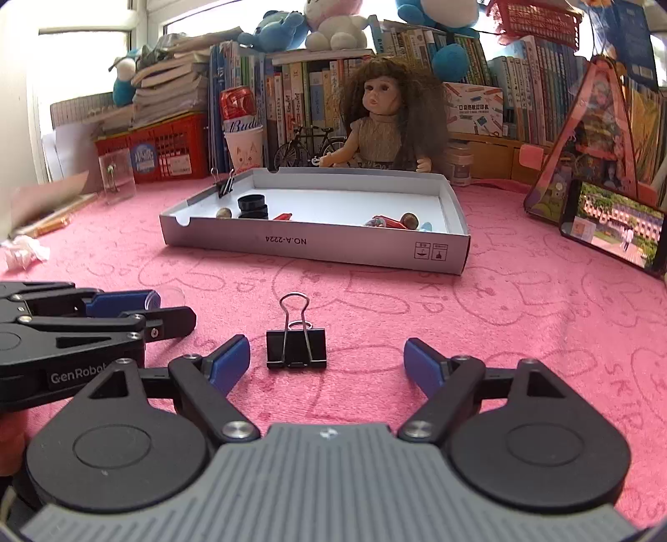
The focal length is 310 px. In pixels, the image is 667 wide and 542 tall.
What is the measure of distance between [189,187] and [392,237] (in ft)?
1.557

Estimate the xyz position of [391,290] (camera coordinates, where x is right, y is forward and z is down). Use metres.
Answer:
(0.045, 0.227, 0.018)

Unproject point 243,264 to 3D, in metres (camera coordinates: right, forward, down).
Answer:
(-0.076, 0.265, -0.001)

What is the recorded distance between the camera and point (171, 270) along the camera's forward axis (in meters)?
0.259

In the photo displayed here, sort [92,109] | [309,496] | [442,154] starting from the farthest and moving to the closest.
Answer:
[92,109] > [442,154] > [309,496]

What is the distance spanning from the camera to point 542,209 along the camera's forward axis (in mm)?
348

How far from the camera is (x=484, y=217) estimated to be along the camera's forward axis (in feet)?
1.190

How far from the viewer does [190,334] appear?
0.609ft

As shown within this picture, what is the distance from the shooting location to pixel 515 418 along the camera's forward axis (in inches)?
2.10

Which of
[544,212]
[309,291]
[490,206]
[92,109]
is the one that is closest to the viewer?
[309,291]

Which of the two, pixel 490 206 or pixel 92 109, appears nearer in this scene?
pixel 490 206

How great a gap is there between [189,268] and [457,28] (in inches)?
26.47

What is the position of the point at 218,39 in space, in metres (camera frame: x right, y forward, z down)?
(-0.246, 0.518, -0.498)

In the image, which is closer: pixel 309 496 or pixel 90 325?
pixel 309 496

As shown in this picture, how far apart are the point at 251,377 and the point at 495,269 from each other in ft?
0.714

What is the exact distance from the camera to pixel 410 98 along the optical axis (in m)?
0.412

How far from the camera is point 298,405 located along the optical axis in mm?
142

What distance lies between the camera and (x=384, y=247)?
0.246 m

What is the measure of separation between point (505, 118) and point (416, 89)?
0.210 metres

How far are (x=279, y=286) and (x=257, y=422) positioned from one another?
118 millimetres

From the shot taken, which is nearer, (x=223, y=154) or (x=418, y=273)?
(x=418, y=273)

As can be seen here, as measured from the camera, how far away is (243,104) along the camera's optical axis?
0.500m

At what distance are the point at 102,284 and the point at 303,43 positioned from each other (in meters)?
0.662
